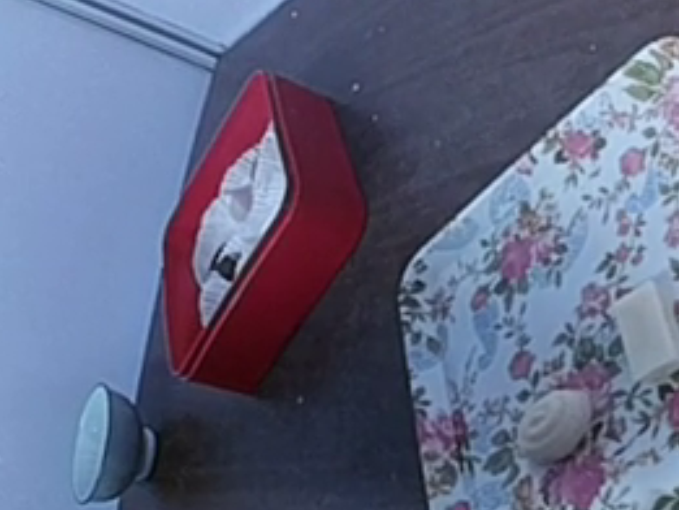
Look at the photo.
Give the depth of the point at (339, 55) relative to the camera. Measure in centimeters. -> 70.9
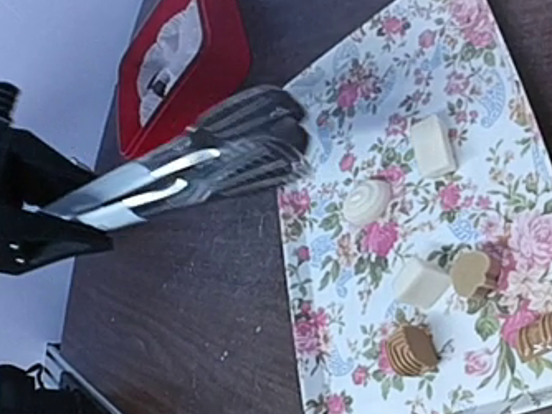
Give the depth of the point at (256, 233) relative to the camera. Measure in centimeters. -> 48.6
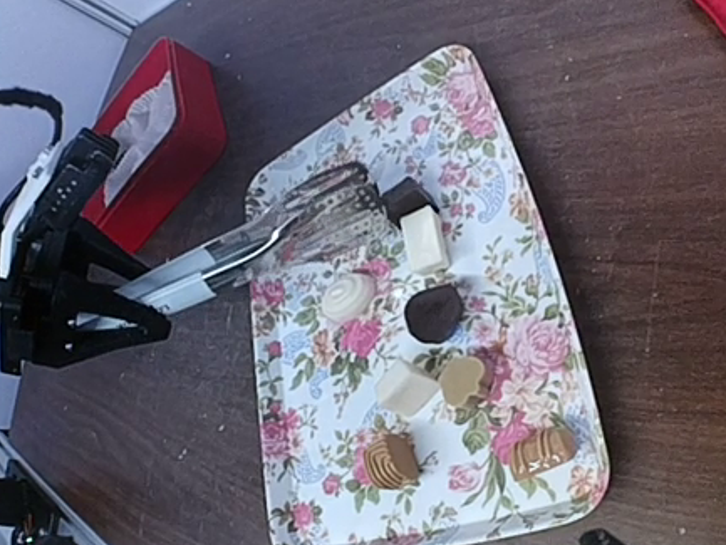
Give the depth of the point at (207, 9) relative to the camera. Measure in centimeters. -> 67.6
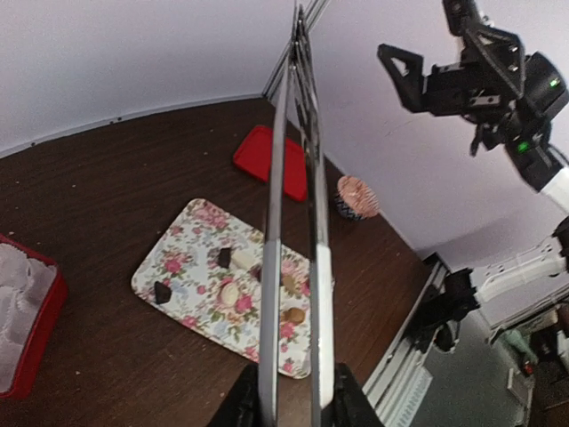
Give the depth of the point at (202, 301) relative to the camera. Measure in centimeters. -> 41.9
